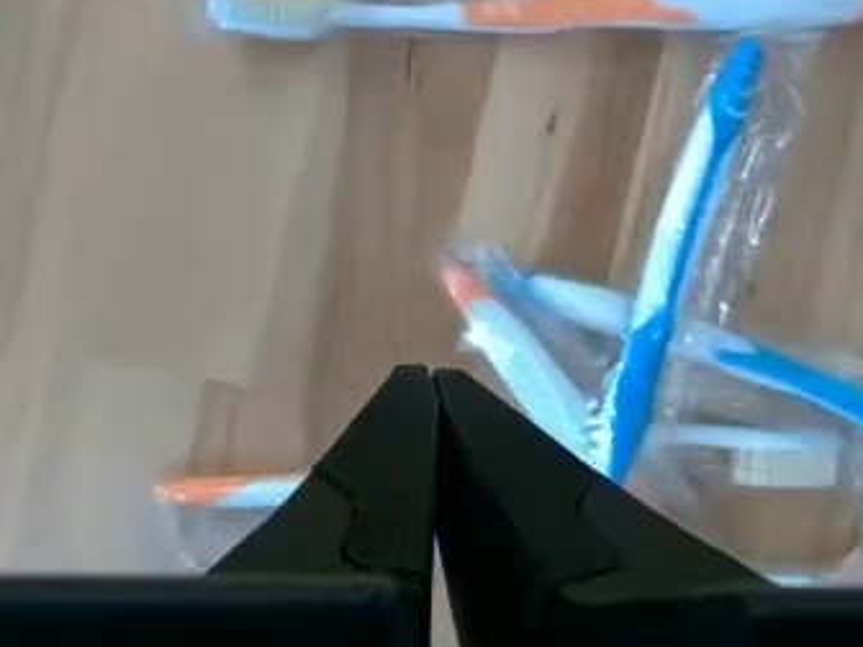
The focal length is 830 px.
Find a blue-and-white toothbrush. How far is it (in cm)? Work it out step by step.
Position in the image: (717, 129)
Edge pixels: (611, 449), (745, 39)
Apparent size = √((745 − 611)² + (449 − 39)²) = 431 px
Actual size ≈ 11.3 cm
Distance from the camera = focal length × actual size ÷ apparent size = 830 × 11.3 ÷ 431 = 21.8 cm
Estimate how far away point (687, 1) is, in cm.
21.7
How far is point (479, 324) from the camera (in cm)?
20.8
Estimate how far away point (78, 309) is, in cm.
21.6
